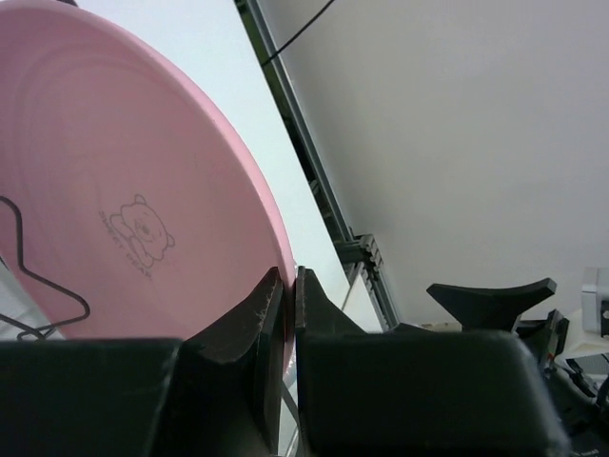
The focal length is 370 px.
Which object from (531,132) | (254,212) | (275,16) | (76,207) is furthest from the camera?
(275,16)

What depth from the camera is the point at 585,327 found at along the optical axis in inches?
11.18

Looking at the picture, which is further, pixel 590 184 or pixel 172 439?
pixel 590 184

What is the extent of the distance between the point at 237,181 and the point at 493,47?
0.681 metres

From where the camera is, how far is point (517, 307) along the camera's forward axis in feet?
1.226

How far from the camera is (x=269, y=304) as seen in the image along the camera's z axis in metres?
0.102

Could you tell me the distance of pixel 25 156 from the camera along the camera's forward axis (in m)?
0.185

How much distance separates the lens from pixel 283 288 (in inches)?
4.57

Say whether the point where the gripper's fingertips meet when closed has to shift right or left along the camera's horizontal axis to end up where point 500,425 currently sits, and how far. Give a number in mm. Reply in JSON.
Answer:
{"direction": "right", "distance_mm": 22}

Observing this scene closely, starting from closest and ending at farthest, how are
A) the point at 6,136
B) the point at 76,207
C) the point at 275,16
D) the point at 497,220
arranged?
the point at 6,136, the point at 76,207, the point at 275,16, the point at 497,220

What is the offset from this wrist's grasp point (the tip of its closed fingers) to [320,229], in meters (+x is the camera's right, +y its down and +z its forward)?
(0.029, -0.017, 0.541)

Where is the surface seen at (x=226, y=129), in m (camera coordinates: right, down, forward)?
(-0.029, -0.035, 0.133)

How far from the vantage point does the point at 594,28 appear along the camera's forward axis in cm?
58.3

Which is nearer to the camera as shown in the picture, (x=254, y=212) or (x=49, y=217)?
(x=254, y=212)

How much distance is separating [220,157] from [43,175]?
112mm

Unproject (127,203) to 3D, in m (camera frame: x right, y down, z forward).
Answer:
(-0.090, -0.013, 0.186)

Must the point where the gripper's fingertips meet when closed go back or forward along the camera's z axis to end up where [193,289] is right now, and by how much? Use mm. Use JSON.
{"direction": "forward", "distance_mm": 45}

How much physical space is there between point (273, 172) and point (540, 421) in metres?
0.561

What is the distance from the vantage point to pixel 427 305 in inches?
38.50

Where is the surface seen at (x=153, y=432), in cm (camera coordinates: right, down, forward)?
(-1.2, 1.6, 2.9)

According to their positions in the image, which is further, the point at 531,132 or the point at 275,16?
the point at 275,16

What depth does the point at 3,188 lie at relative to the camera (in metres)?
0.192

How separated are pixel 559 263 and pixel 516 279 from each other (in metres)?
0.096

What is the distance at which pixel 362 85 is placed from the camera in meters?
0.761

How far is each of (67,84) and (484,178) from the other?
2.545 feet

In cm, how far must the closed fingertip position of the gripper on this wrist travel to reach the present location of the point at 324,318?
6.0

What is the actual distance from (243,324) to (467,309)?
1.242 ft
